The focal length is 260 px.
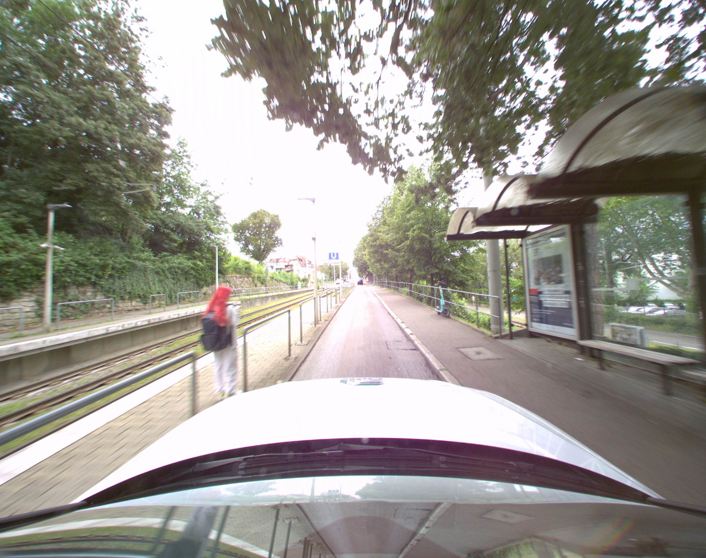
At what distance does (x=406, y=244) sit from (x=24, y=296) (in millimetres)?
15539

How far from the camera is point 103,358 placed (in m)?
9.60

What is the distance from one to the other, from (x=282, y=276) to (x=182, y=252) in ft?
66.2

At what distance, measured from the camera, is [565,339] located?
188 inches

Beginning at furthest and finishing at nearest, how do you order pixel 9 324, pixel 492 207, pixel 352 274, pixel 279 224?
pixel 352 274
pixel 279 224
pixel 9 324
pixel 492 207

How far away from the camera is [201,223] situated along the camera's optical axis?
20795mm

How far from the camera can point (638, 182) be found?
2.89 meters

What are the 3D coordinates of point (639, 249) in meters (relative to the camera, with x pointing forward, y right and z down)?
(27.99, 29.88, -2.90)

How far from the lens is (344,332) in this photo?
25.1 feet

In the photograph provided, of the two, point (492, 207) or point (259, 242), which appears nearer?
point (492, 207)

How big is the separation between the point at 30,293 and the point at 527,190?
53.6 feet

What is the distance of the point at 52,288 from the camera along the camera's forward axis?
1087 centimetres

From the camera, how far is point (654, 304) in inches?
604

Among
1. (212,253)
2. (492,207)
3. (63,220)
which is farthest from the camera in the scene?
(212,253)

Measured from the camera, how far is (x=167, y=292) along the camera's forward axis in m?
17.1

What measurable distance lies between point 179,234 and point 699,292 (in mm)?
25396

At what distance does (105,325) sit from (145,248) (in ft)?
32.2

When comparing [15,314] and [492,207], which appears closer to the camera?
[492,207]

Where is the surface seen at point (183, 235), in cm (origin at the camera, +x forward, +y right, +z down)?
(2088, -1380, -325)

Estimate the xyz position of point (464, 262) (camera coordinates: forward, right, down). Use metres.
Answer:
(13.38, 5.40, -0.73)

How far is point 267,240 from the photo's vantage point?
4502 centimetres

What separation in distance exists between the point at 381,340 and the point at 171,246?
18.2 m

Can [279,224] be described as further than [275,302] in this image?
Yes
